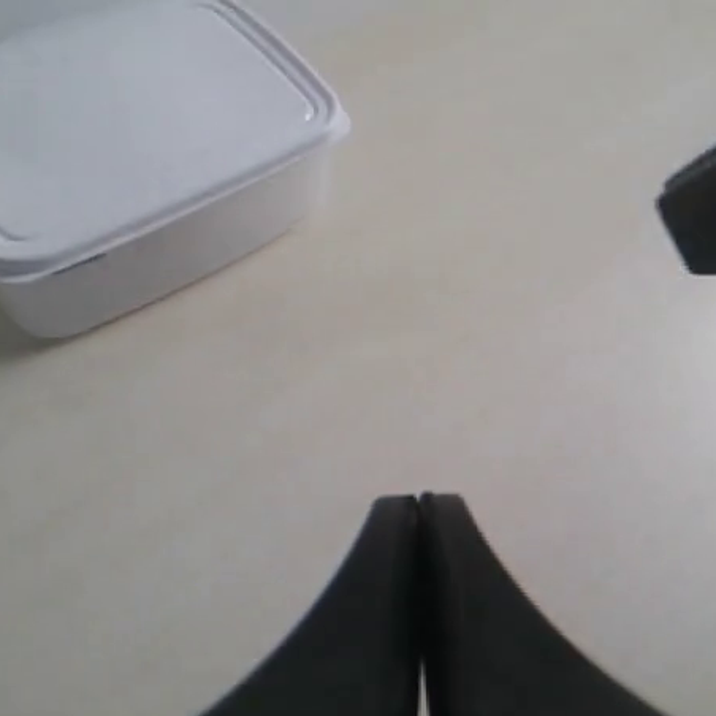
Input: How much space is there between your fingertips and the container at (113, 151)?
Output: Around 0.285 meters.
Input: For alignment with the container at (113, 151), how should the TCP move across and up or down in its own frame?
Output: 0.132 meters to the left; 0.031 meters up.
